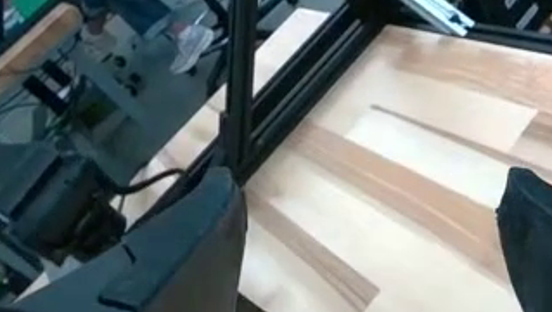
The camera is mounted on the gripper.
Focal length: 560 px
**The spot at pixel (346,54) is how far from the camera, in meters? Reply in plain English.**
The spot at pixel (346,54) sits 0.595 m from the camera.

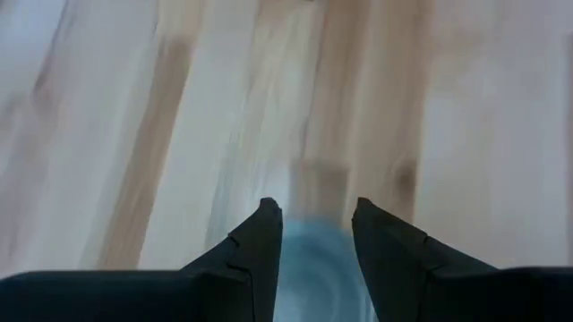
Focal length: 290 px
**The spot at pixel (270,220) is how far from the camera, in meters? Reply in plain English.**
The spot at pixel (270,220) sits 0.085 m from the camera.

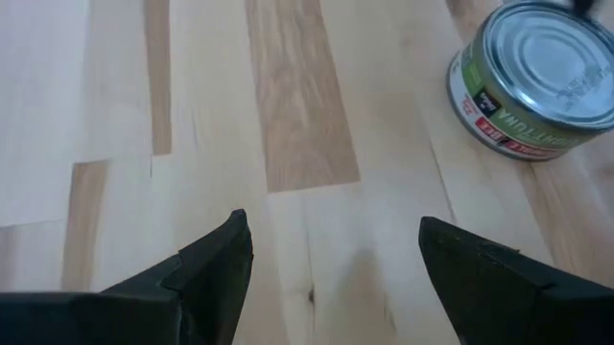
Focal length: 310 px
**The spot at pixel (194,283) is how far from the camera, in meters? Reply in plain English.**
The spot at pixel (194,283) sits 0.065 m from the camera.

